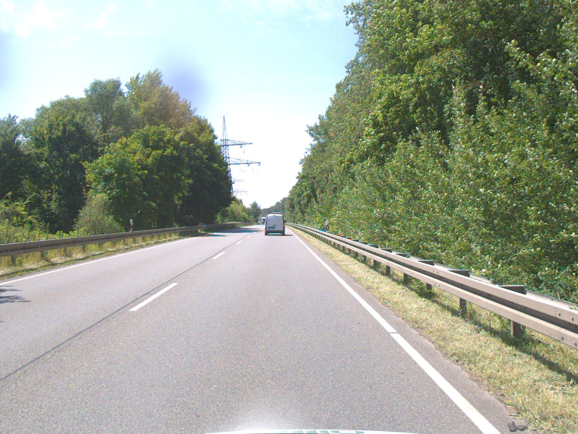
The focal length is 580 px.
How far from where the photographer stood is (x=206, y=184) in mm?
62817

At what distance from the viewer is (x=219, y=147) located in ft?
243

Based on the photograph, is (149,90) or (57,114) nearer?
(57,114)

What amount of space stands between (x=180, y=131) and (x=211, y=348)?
56514 mm

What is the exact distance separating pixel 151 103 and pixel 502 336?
199 feet

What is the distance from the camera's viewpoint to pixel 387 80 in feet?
81.7

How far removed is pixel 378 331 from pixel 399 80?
18.4m

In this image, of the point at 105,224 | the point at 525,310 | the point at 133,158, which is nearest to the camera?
the point at 525,310

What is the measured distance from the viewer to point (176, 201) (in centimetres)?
5917

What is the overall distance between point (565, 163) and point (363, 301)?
406cm

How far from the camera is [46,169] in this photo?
2215 inches

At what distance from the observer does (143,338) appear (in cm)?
746

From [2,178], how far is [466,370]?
188 ft

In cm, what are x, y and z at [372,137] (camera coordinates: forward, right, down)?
(2547, 367, -329)

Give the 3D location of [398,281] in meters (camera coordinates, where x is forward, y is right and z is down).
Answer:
(12.93, 2.43, 1.37)

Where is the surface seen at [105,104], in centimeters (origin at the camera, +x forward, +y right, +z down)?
(6459, -2036, -1187)

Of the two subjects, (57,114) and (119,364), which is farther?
(57,114)

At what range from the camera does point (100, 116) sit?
64.7 metres

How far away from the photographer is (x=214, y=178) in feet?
207

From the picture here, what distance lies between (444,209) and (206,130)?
181ft

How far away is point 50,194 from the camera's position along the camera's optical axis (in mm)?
55451

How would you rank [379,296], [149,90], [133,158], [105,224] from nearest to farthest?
[379,296] → [105,224] → [133,158] → [149,90]

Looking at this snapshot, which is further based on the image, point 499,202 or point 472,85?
point 472,85
